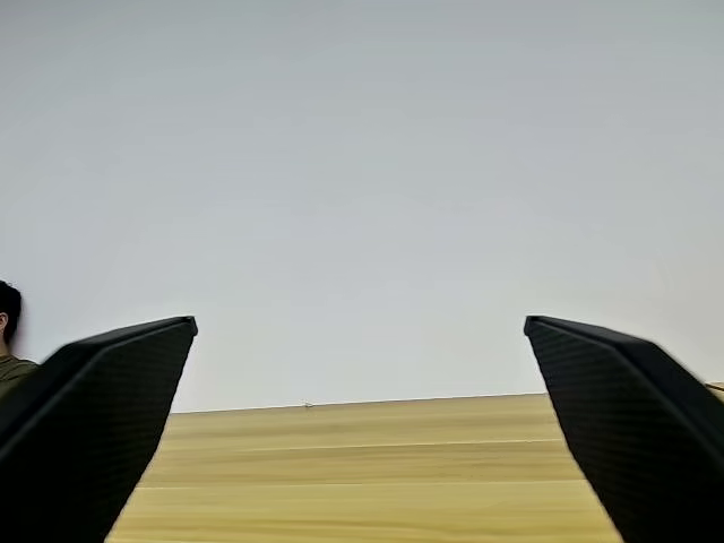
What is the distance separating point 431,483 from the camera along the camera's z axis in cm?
45.5

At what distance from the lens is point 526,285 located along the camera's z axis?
71.2 centimetres

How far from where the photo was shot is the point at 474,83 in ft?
2.306

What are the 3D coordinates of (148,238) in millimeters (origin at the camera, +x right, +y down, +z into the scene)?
(-524, -131, 846)

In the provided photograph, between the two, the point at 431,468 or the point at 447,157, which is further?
the point at 447,157

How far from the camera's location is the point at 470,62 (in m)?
0.701

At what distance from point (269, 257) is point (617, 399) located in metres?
0.789

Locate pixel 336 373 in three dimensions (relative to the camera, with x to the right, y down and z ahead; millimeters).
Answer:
(-59, 194, 807)

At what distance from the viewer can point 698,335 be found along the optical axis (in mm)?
659

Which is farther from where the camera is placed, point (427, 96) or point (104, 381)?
point (427, 96)

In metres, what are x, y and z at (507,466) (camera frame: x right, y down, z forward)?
(0.200, 0.241, 0.473)

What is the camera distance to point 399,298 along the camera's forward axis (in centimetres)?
76.0

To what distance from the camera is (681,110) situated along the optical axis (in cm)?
64.3

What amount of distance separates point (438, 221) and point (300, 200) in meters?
0.311

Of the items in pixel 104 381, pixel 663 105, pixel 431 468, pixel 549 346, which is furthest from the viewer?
pixel 663 105

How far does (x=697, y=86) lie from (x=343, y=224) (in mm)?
733

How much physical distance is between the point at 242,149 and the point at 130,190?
30.6 centimetres

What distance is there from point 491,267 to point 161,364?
2.365 ft

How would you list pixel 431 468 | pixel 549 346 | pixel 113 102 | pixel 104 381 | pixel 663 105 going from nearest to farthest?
pixel 104 381
pixel 549 346
pixel 431 468
pixel 663 105
pixel 113 102

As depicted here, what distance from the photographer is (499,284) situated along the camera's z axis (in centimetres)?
72.2

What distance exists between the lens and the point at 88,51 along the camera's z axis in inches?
32.72

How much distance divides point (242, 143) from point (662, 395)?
0.878 m

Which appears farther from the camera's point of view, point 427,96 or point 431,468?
point 427,96
